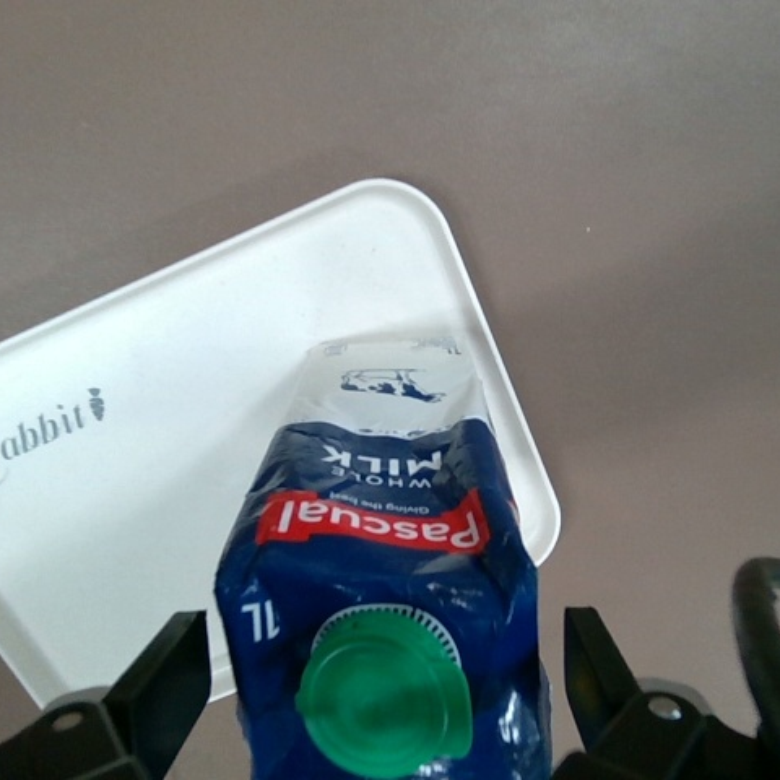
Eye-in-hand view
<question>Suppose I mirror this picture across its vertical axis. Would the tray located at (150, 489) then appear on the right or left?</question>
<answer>Right</answer>
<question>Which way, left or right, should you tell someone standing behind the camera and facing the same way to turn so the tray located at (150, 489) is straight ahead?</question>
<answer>Left</answer>
